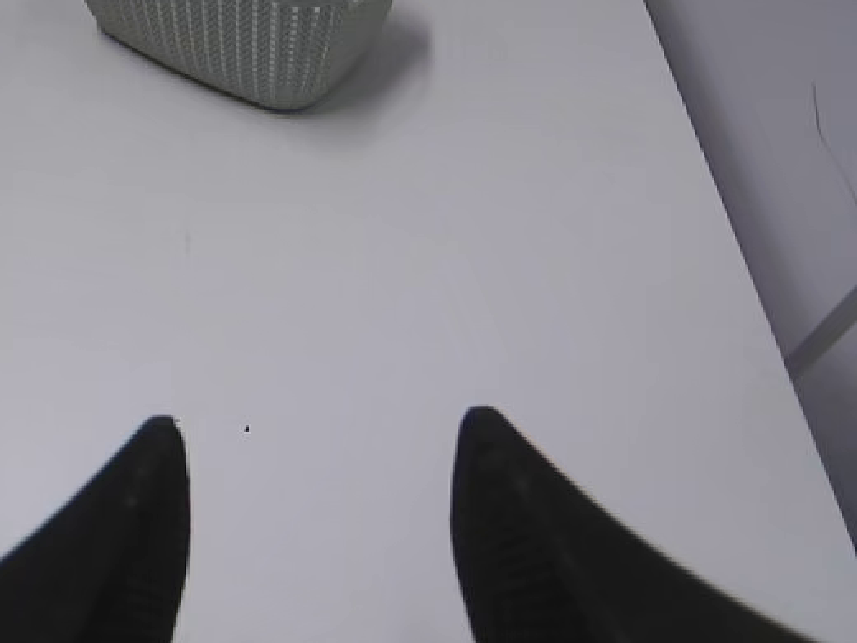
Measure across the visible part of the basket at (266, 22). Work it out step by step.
Actual size ~ 18.5 cm
Opposite edges: (99, 25), (379, 25)
Size in pixels = 379 - 99 = 280 px
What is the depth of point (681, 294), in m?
0.45
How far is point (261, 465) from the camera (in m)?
0.37
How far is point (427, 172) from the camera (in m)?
0.50
